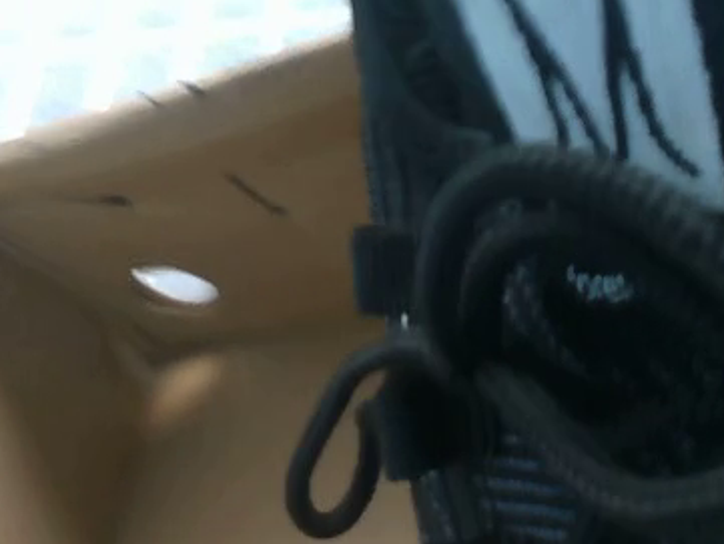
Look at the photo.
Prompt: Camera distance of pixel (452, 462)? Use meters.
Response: about 0.126 meters

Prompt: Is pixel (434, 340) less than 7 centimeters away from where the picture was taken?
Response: nope

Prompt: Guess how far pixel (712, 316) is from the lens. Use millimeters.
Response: about 93 millimeters

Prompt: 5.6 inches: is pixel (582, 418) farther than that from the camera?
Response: nope

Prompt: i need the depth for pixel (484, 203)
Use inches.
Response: about 4.1 inches

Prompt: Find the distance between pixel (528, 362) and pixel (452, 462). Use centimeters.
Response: about 2.0 centimeters

